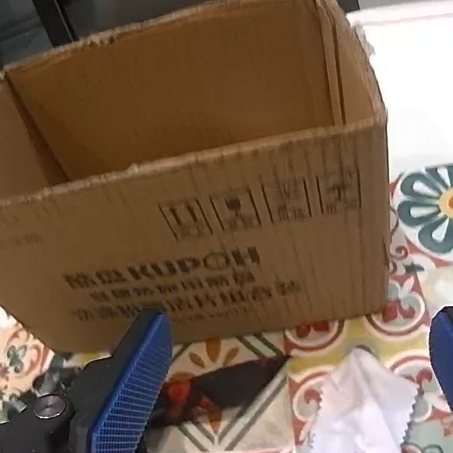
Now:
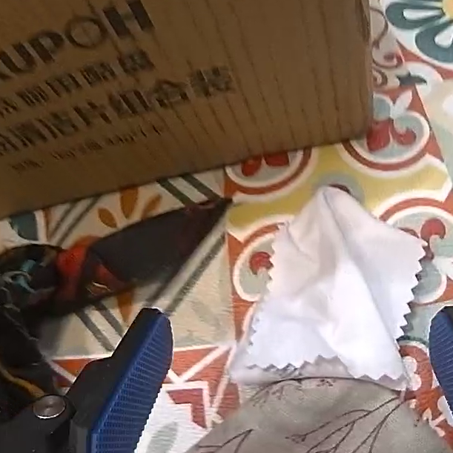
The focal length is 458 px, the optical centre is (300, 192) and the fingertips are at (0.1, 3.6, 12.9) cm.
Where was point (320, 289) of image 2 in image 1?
[354, 415]
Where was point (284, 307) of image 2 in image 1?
[330, 425]
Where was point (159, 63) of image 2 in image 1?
[258, 278]
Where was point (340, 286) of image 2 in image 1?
[366, 413]
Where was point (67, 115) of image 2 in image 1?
[188, 299]
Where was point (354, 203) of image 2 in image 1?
[373, 359]
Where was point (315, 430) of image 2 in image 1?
out of view
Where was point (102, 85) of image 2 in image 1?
[218, 287]
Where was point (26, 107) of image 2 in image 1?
[159, 293]
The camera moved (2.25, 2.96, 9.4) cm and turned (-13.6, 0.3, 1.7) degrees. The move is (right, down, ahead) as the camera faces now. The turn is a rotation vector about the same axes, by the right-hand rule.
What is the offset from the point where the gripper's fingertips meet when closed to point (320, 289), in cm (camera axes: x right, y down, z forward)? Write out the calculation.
In image 1: (354, 415)
Lens distortion: too large to triangulate
Estimated depth ≈ 13.9 cm
Right of the camera = (x − centre x) × depth / focal length = (320 − 300) × 13.9 / 458 = 0.6 cm
Down from the camera = (y − centre y) × depth / focal length = (289 − 192) × 13.9 / 458 = 2.9 cm
From the fingertips = (right, down, depth) − fingertips = (0.6, 2.9, 13.9) − (0.1, 3.6, 12.9) = (0.5, -0.7, 1.0) cm
Would the fingertips close on that exact spot? maybe
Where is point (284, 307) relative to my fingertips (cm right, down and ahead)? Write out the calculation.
In image 1: (330, 425)
Lens distortion: too large to triangulate
Estimated depth ≈ 14.0 cm
Right of the camera = (x − centre x) × depth / focal length = (284 − 300) × 14.0 / 458 = -0.5 cm
Down from the camera = (y − centre y) × depth / focal length = (307 − 192) × 14.0 / 458 = 3.5 cm
From the fingertips = (right, down, depth) − fingertips = (-0.5, 3.5, 14.0) − (0.1, 3.6, 12.9) = (-0.6, -0.1, 1.1) cm
Would the fingertips close on that exact spot? maybe
